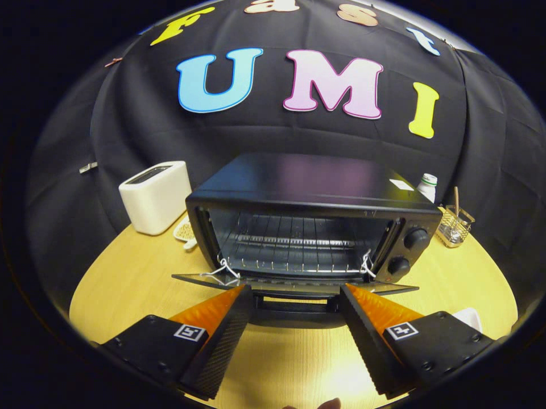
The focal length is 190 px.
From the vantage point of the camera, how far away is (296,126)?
611 mm

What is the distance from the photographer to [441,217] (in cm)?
17.3

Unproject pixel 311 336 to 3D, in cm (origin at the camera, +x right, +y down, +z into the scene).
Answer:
(4.8, 22.4, 20.6)

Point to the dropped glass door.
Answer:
(294, 282)

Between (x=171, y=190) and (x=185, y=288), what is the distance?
0.30 m

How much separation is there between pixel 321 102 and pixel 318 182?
50.7cm

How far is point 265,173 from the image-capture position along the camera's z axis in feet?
0.89

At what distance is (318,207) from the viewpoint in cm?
18.7

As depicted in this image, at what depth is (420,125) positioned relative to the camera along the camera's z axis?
540 mm

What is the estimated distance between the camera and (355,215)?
0.18 metres

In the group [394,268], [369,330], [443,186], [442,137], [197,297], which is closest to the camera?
[369,330]

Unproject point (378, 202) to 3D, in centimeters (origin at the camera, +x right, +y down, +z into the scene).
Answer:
(12.1, -0.4, 19.1)

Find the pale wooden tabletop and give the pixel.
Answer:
(118, 284)

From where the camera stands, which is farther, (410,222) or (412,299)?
(412,299)

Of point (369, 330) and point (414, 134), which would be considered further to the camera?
point (414, 134)

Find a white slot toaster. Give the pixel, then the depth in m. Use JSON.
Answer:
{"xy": [154, 196], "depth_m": 0.400}

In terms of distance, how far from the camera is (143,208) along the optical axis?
37.7 cm

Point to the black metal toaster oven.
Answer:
(305, 221)

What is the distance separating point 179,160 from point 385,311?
31.90 inches

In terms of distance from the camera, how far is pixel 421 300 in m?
0.22

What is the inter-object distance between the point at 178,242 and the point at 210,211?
26.3 centimetres
